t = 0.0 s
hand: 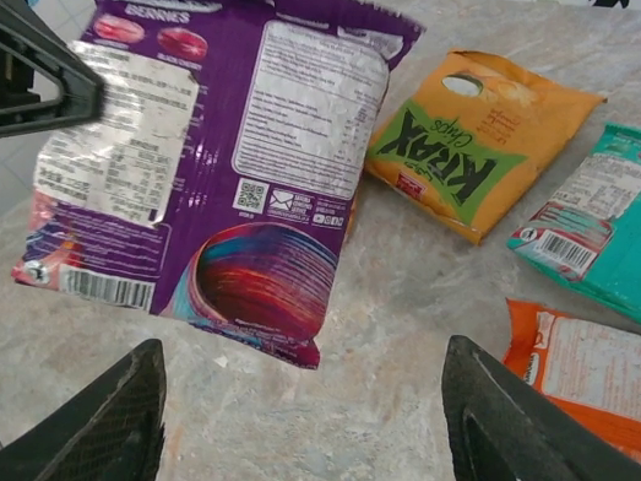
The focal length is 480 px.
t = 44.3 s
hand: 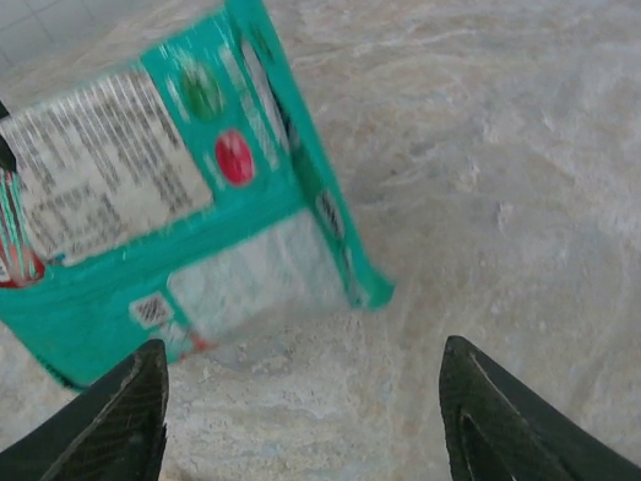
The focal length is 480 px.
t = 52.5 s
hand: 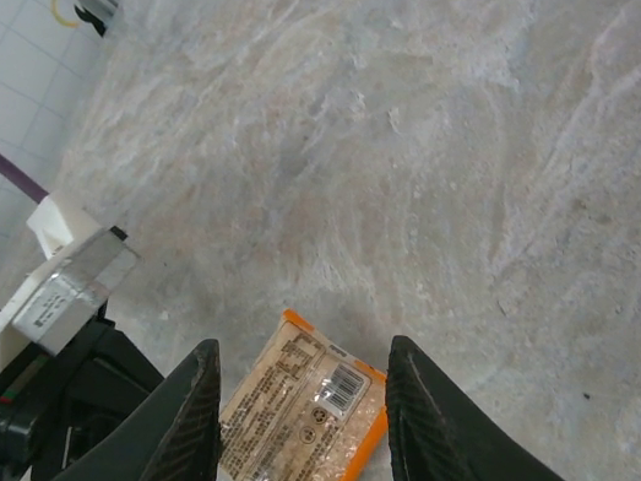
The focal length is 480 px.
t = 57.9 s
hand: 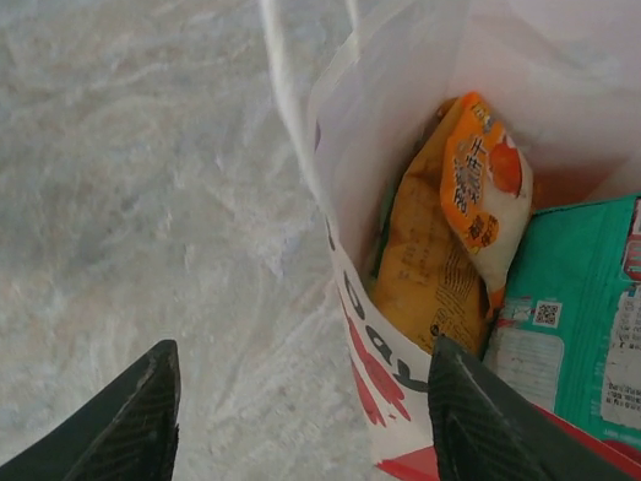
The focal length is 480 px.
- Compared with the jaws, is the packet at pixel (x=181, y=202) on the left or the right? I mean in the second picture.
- left
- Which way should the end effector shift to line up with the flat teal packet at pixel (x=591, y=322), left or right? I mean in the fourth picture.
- right
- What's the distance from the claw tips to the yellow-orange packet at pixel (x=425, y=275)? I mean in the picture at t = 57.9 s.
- roughly 0.151 m
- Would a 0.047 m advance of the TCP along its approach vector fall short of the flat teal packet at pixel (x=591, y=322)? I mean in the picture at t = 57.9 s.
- yep
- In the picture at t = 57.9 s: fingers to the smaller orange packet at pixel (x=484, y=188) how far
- roughly 0.182 m
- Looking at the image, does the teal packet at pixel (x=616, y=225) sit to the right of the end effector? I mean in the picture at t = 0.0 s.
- yep
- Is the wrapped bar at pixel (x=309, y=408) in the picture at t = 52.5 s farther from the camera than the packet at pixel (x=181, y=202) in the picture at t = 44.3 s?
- yep
